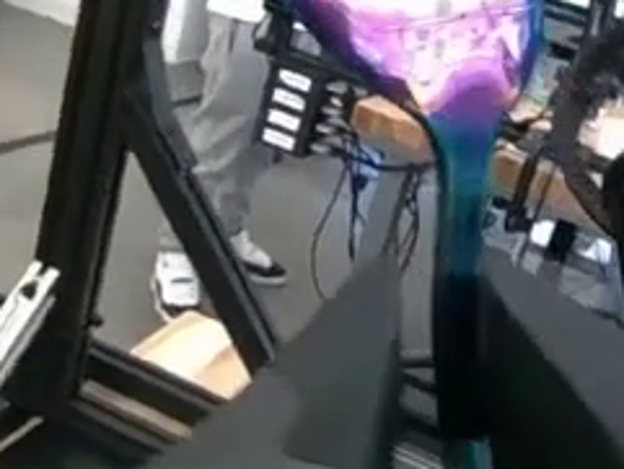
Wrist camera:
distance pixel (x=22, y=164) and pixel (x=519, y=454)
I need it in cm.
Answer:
321.0 cm
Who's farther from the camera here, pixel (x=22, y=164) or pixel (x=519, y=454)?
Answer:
Pixel (x=22, y=164)
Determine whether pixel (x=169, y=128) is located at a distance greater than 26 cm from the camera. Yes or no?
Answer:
Yes
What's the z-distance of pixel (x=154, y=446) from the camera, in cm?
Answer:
55.6 cm
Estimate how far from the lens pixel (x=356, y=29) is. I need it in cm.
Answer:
9.3 cm
